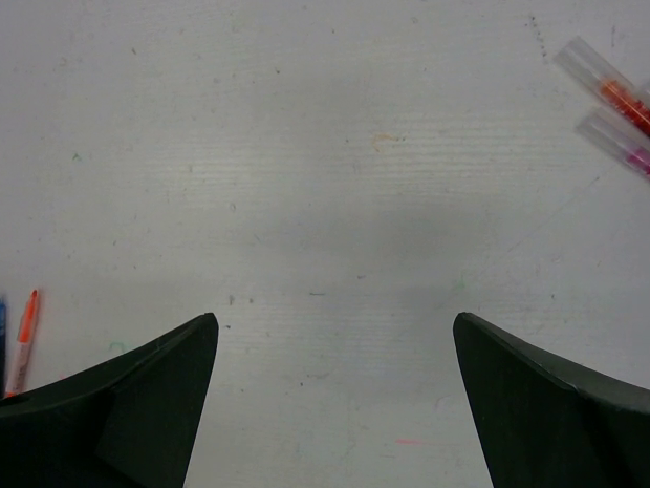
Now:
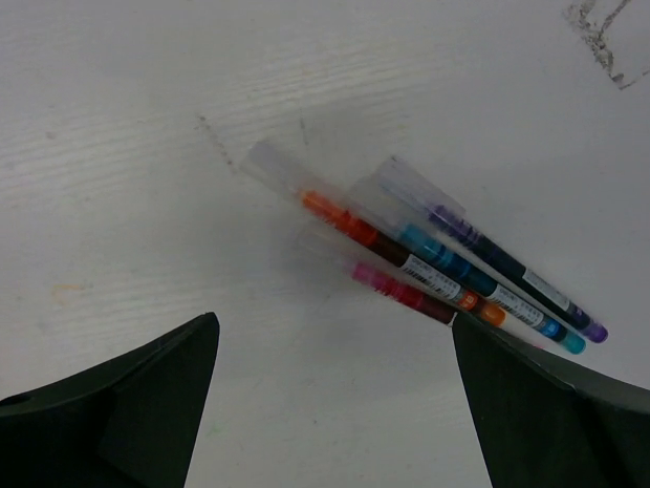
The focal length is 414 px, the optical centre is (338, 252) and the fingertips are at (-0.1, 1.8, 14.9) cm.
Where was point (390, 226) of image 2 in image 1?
out of view
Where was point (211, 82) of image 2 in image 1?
out of view
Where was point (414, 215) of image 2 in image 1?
out of view
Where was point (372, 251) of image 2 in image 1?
out of view
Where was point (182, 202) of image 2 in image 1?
[497, 81]
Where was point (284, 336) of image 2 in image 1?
[549, 207]
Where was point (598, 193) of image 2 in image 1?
out of view
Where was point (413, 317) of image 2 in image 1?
out of view
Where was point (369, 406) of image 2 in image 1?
[608, 291]
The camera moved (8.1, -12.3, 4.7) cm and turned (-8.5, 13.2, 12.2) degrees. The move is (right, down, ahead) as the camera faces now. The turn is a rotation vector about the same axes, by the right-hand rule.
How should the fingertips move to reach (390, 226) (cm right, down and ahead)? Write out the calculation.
Match in image 1: out of view, so can't triangulate
Depth by eye ~ 18.5 cm
Right of the camera = (x - centre x) * depth / focal length = (390 - 338) * 18.5 / 414 = 2.3 cm
Down from the camera = (y - centre y) * depth / focal length = (226 - 252) * 18.5 / 414 = -1.2 cm
From the fingertips = (right, down, depth) - fingertips = (2.3, -1.2, 18.5) - (-0.1, 1.8, 14.9) = (2.4, -3.0, 3.6) cm
Is that point where the fingertips would close? no
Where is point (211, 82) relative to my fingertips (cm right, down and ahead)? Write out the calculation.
Match in image 1: out of view, so can't triangulate
Depth by eye ~ 17.1 cm
Right of the camera = (x - centre x) * depth / focal length = (211 - 338) * 17.1 / 414 = -5.2 cm
Down from the camera = (y - centre y) * depth / focal length = (82 - 252) * 17.1 / 414 = -7.0 cm
From the fingertips = (right, down, depth) - fingertips = (-5.2, -7.0, 17.1) - (-0.1, 1.8, 14.9) = (-5.1, -8.8, 2.2) cm
Is that point where the fingertips would close? no
